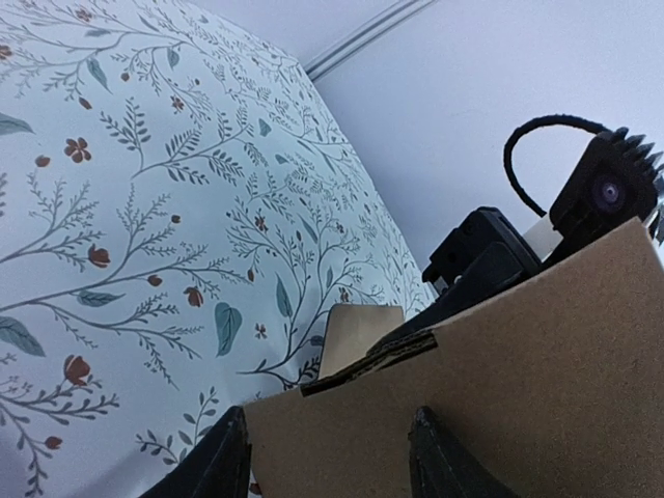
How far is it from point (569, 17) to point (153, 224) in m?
0.736

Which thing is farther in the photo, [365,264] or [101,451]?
[365,264]

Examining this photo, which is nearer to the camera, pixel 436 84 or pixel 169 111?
pixel 169 111

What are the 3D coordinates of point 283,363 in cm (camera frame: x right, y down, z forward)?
(-2.8, 7.5, 21.0)

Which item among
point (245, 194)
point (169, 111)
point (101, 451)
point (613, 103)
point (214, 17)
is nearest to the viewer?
point (101, 451)

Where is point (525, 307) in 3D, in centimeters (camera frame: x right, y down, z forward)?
(4.5, 1.5, 7.2)

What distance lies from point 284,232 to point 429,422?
219 millimetres

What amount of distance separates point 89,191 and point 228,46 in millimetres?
305

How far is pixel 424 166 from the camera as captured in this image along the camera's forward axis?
2.040 feet

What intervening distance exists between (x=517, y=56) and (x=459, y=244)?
0.544 m

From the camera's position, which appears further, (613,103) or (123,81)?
(613,103)

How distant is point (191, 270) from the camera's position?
18.4 centimetres

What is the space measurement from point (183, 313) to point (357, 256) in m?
0.246

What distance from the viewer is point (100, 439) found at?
0.327ft

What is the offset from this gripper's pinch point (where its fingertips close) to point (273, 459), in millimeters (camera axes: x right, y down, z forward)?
(-24, 40, 39)

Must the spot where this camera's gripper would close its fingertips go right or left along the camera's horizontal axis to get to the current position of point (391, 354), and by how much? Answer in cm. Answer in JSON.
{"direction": "right", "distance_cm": 1.7}

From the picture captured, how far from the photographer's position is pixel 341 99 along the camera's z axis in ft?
2.156

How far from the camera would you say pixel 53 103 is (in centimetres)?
14.0

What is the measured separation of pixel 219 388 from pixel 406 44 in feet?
2.150

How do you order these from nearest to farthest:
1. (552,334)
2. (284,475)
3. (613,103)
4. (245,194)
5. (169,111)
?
(552,334) < (284,475) < (169,111) < (245,194) < (613,103)

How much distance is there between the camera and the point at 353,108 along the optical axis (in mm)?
652

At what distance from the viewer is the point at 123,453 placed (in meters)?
0.104

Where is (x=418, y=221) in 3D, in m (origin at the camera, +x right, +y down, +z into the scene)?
(0.167, -0.041, 0.645)

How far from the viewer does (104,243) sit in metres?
0.142

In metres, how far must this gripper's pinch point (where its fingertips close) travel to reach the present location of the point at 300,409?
0.034

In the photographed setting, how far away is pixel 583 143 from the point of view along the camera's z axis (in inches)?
19.62

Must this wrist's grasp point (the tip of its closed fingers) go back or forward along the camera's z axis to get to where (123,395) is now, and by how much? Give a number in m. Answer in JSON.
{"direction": "forward", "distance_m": 0.025}
